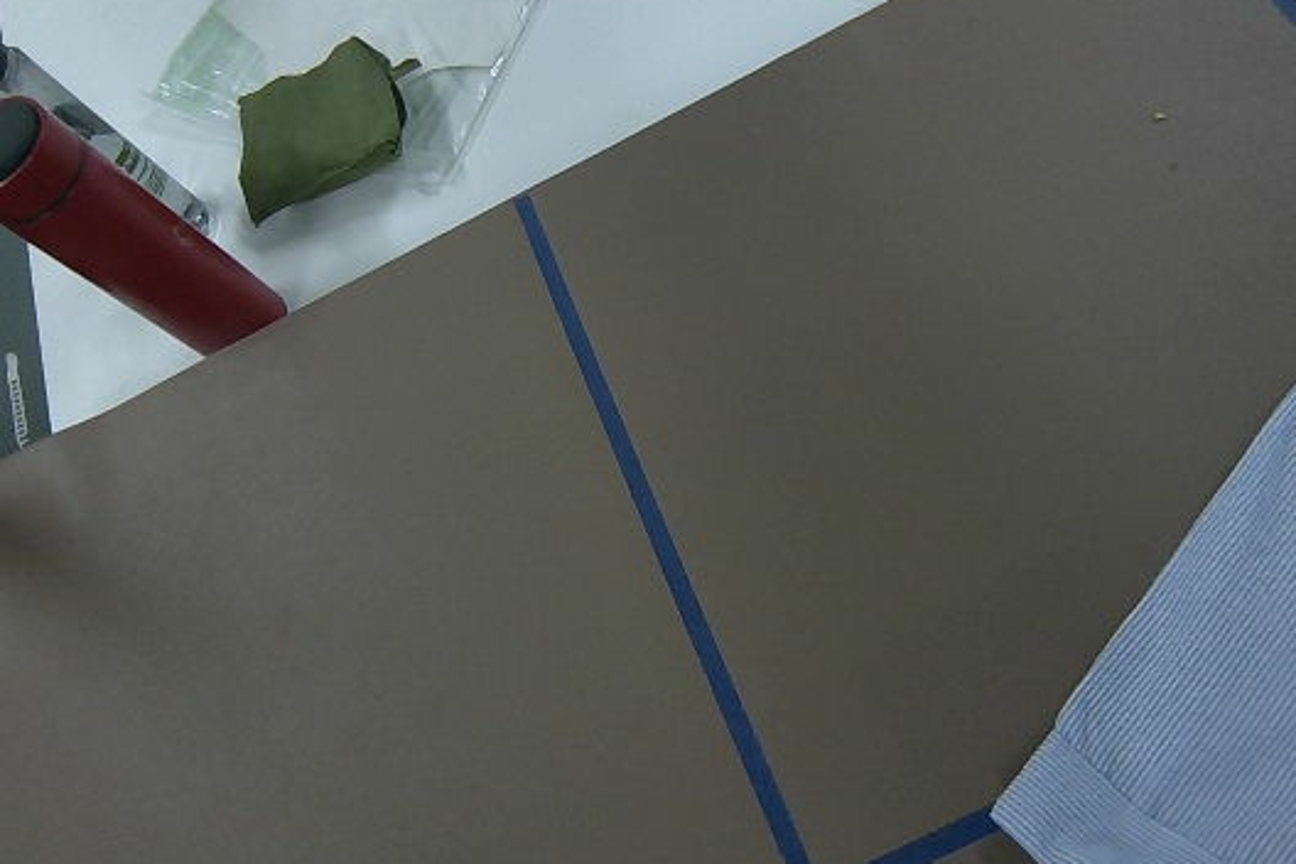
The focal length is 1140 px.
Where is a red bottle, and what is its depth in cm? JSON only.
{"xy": [15, 165], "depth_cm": 59.7}
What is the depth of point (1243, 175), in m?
0.55
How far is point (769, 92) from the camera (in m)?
0.64
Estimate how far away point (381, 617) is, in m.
0.57
